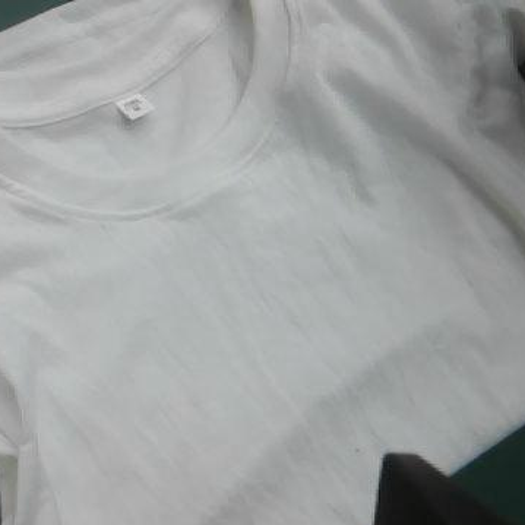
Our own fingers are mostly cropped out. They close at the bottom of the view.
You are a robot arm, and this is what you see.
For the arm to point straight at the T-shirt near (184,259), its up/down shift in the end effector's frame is 3 centimetres down.
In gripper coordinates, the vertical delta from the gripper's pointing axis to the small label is 4 centimetres up.
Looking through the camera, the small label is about 37 centimetres away.
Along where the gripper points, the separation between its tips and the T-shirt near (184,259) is 24 centimetres.
